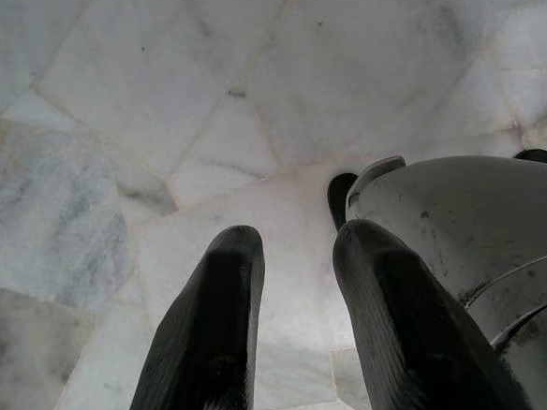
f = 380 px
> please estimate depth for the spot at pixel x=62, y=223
71.0 centimeters
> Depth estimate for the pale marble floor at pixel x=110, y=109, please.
68.7 centimeters
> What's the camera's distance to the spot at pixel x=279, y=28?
64.4 centimeters
